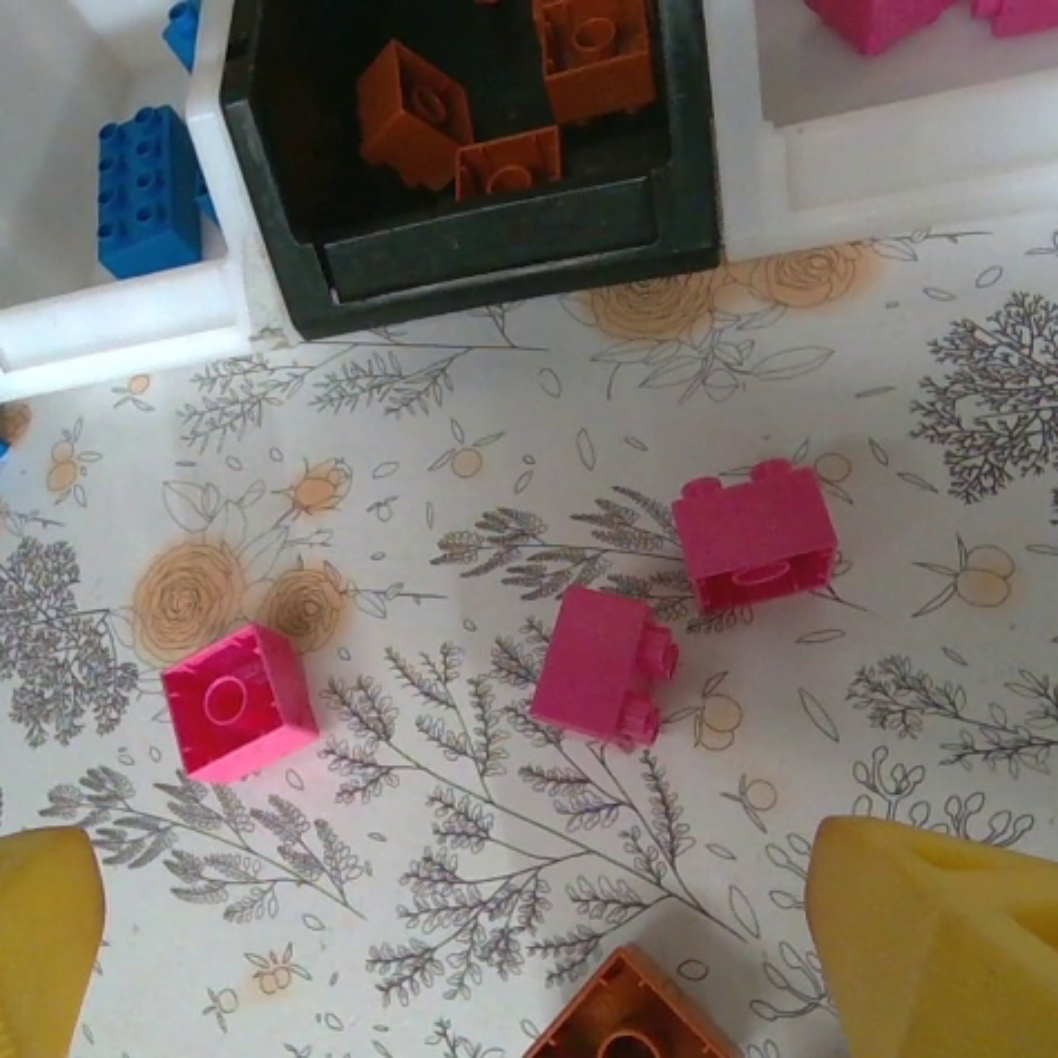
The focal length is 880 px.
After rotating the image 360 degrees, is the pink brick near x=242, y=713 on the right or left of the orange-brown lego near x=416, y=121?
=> left
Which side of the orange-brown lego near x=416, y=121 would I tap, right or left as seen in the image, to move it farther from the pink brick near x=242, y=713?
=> left
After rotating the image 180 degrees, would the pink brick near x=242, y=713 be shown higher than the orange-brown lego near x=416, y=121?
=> yes
